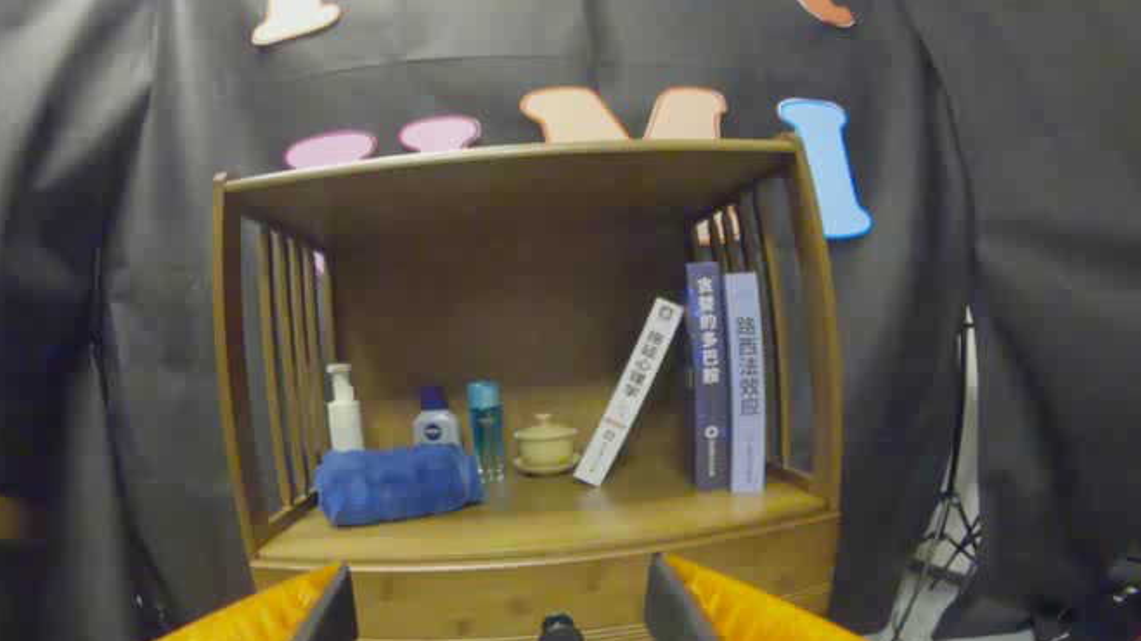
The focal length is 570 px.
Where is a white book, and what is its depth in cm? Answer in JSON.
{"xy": [663, 319], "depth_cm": 62.3}
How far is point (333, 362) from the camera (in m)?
0.779
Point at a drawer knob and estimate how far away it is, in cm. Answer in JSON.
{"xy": [554, 640], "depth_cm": 41.8}
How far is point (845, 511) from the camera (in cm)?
90.0
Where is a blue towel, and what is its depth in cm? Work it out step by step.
Location: (386, 484)
Edge pixels: (317, 490), (480, 479)
Apparent size = √((480 - 317)² + (490 - 479)²) = 163 px
True size ≈ 17.0 cm
Depth = focal length × true size / apparent size = 570 × 17.0 / 163 = 59.4 cm
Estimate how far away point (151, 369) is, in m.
0.748
